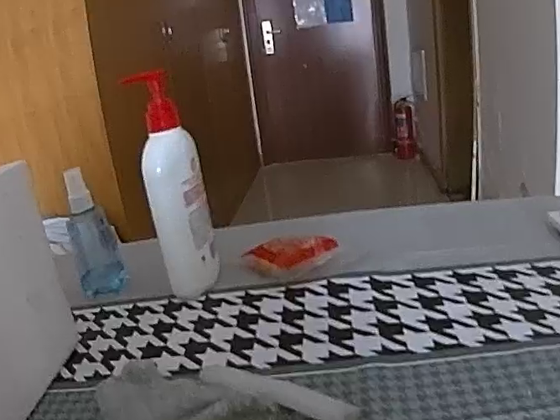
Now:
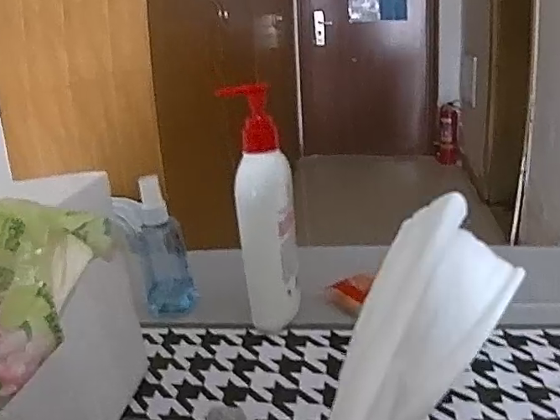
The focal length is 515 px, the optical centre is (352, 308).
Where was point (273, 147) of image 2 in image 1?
[175, 125]
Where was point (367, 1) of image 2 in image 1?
[312, 6]
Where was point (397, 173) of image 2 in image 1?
[358, 172]
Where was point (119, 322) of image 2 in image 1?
[46, 300]
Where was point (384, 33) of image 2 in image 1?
[332, 36]
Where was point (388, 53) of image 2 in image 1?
[338, 55]
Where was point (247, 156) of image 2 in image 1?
[152, 136]
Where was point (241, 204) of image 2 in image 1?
[149, 180]
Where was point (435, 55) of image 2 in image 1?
[384, 53]
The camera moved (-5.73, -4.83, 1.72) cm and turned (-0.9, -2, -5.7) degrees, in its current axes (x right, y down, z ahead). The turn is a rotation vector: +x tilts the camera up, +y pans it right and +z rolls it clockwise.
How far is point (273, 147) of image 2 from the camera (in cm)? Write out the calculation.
Match in image 1: (175, 125)
Lens distortion: too large to triangulate
Depth ≈ 37.2 cm
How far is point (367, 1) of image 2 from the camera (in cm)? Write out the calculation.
Match in image 1: (312, 6)
Lens distortion: too large to triangulate
Depth ≈ 322.6 cm
